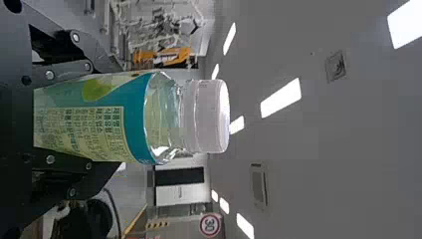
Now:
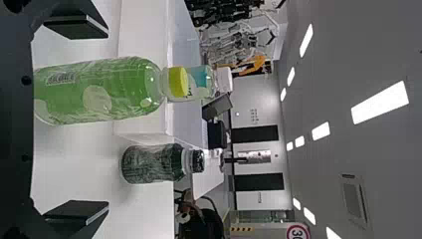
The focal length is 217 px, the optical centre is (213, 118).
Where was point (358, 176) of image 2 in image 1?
[264, 165]
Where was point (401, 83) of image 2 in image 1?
[297, 79]
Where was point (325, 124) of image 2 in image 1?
[241, 118]
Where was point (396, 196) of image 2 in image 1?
[289, 179]
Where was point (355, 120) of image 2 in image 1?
[263, 115]
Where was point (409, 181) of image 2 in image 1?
[298, 165]
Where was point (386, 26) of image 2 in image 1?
[289, 30]
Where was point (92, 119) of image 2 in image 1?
out of view
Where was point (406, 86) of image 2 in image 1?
[300, 82]
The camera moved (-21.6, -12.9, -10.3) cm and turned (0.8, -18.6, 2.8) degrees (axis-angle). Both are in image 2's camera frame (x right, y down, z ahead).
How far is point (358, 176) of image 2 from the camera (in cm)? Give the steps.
Same point in image 1: (264, 165)
Lens distortion: small
With the camera's turn undone = (264, 165) rotated by (-0.8, 18.6, -2.8) degrees = (351, 171)
Disparity in x = 351 - 358 = -7 px, too small to triangulate
Depth ≈ 340.3 cm
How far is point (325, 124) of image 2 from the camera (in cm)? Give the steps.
Same point in image 1: (241, 118)
Lens distortion: small
With the camera's turn undone = (241, 118) rotated by (-0.8, 18.6, -2.8) degrees = (319, 118)
Disparity in x = 319 - 325 = -6 px, too small to triangulate
Depth ≈ 460.2 cm
